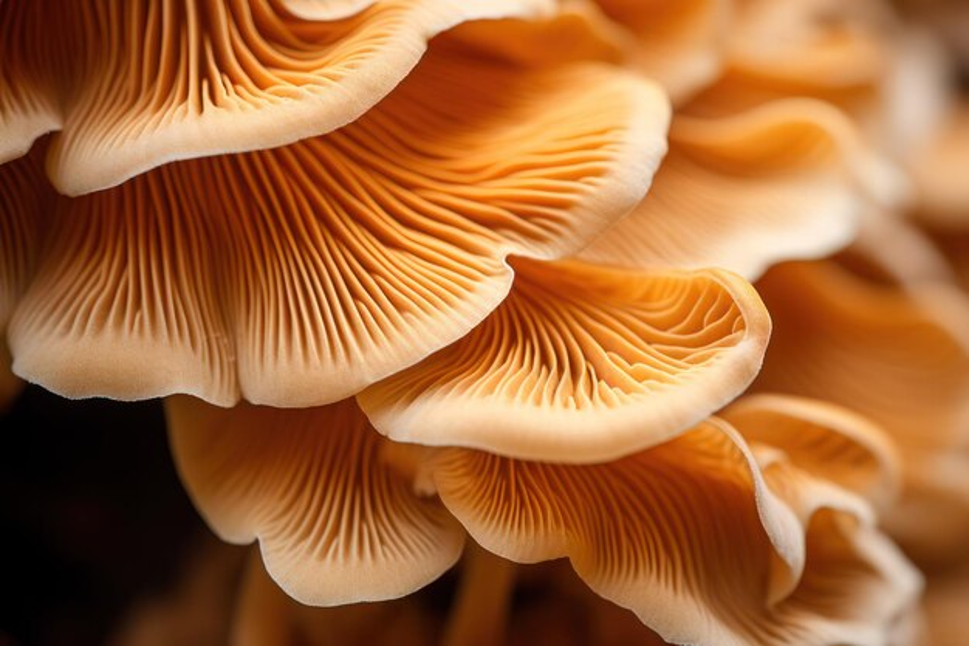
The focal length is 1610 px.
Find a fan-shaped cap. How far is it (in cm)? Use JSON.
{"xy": [336, 237], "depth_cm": 18.7}
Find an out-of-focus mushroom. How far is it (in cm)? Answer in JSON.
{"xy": [753, 192], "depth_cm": 21.9}
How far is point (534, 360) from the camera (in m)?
0.18
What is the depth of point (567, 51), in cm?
20.8
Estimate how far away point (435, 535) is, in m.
0.19
